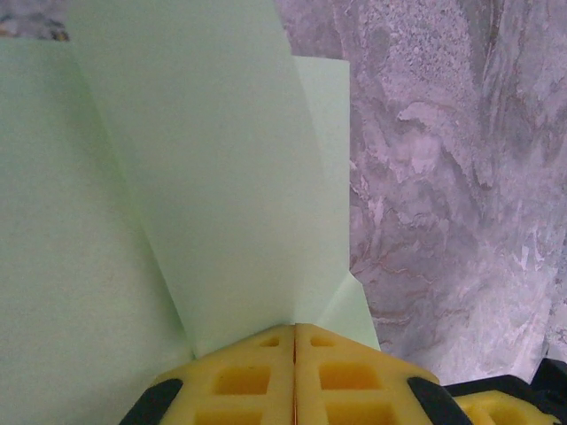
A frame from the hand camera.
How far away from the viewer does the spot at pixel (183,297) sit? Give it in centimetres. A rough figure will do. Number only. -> 7
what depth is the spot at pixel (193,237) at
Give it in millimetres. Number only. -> 69
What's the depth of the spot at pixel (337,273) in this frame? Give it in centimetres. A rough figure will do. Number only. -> 11
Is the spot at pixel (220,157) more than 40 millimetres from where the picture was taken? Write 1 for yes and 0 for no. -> 1
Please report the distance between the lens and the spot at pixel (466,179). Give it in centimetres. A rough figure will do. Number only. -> 17
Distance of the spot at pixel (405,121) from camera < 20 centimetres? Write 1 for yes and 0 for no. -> 1
